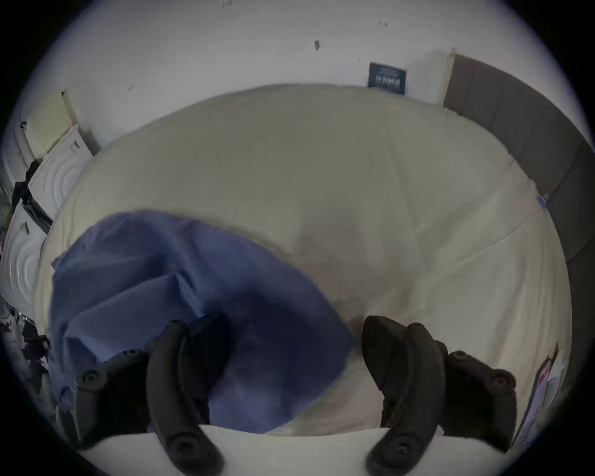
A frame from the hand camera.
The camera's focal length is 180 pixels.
Estimate how far pixel (293, 123) lies from pixel (189, 182) in the physical scene.
A: 0.291 m
B: 0.193 m
C: 0.128 m
Answer: B
What distance separates pixel (192, 100) from the camera?
A: 0.383 m
B: 0.255 m
C: 0.169 m
D: 0.576 m
Answer: D
Distance from camera to pixel (189, 182): does it exceed 0.4 m?
A: No
B: Yes
Answer: A
Depth to pixel (423, 114), please.
A: 0.192 m
B: 0.496 m
C: 0.308 m
Answer: C
